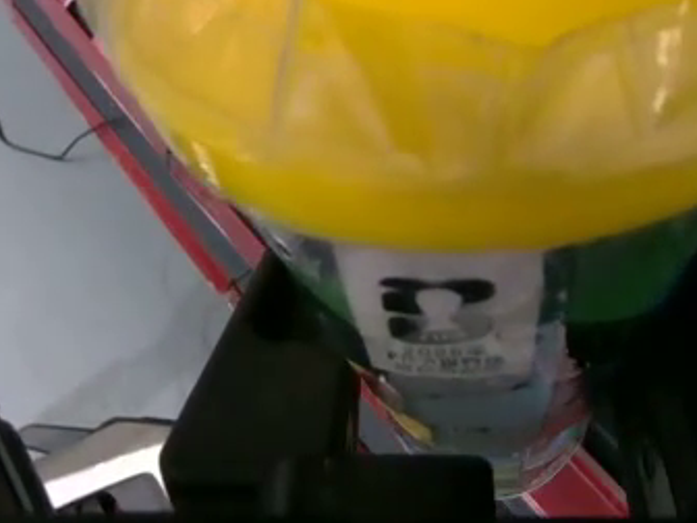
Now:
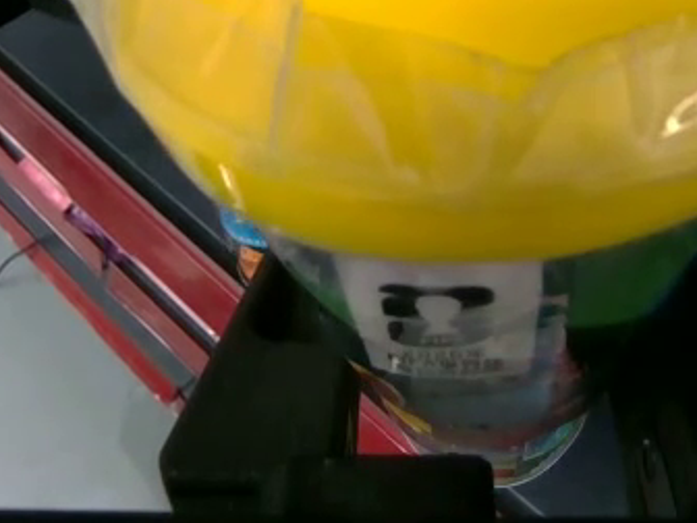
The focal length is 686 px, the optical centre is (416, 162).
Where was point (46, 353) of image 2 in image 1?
[110, 231]
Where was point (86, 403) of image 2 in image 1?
[144, 283]
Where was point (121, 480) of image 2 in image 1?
[173, 358]
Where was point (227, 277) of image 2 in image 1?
hidden
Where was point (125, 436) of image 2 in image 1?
[179, 318]
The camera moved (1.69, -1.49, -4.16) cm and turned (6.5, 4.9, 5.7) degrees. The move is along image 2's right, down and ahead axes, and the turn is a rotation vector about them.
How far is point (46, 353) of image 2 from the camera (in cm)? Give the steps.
Same point in image 1: (110, 231)
Lens distortion: small
Without the rotation = (110, 231) rotated by (-6.5, -4.9, -5.7) degrees = (42, 351)
Parallax in x = 42 - 46 = -4 px, too small to triangulate
Estimated depth ≈ 125.0 cm
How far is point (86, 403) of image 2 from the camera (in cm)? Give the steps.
Same point in image 1: (144, 283)
Lens distortion: small
Without the rotation = (144, 283) rotated by (-6.5, -4.9, -5.7) degrees = (83, 403)
Parallax in x = 83 - 86 = -3 px, too small to triangulate
Estimated depth ≈ 119.5 cm
